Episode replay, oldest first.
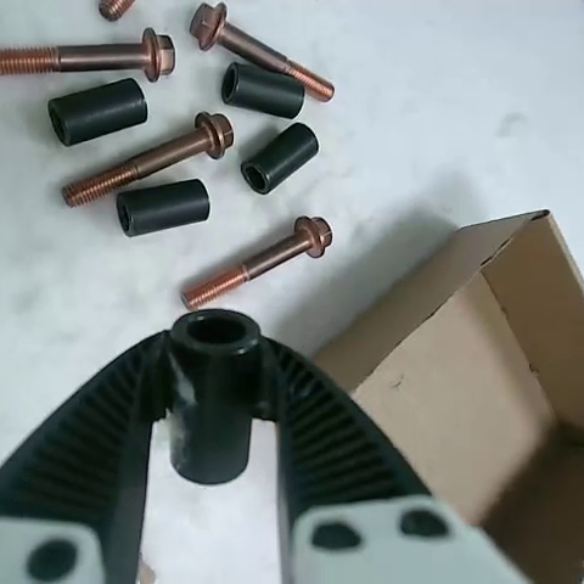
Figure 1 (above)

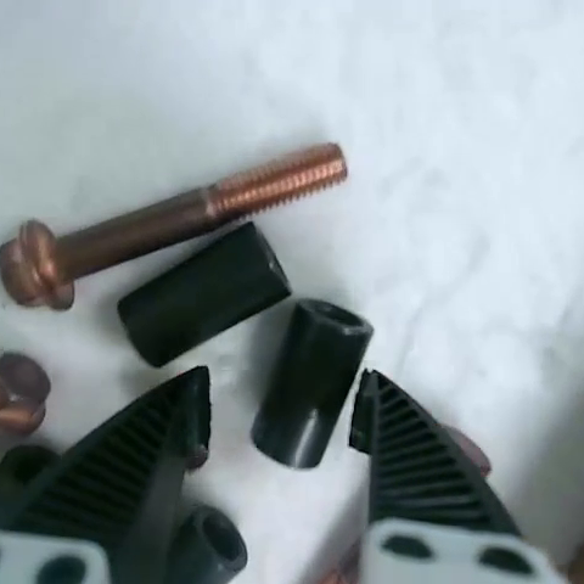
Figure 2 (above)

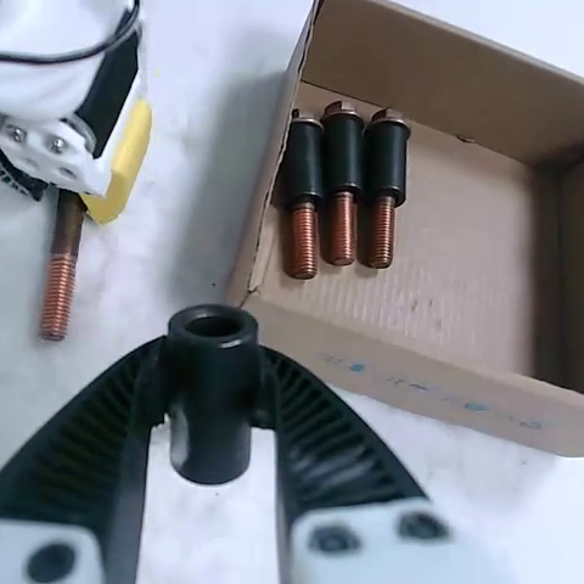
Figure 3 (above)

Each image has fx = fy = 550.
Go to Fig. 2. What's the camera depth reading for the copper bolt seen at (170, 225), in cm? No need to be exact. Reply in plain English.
Its depth is about 11 centimetres.
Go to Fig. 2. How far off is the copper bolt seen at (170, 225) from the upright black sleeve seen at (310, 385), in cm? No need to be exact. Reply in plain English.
~4 centimetres
